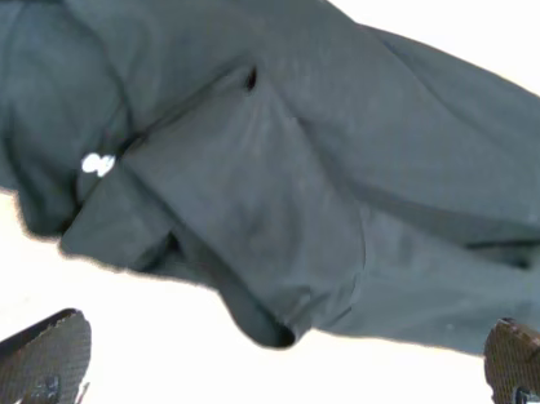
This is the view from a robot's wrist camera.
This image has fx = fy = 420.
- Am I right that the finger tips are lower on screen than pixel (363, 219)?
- yep
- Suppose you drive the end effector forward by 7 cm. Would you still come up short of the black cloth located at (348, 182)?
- yep
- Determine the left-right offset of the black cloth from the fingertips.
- right by 3.8 cm
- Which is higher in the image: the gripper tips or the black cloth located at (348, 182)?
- the black cloth located at (348, 182)
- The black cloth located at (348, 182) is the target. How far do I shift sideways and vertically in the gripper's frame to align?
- right by 3.8 cm, then down by 4.9 cm
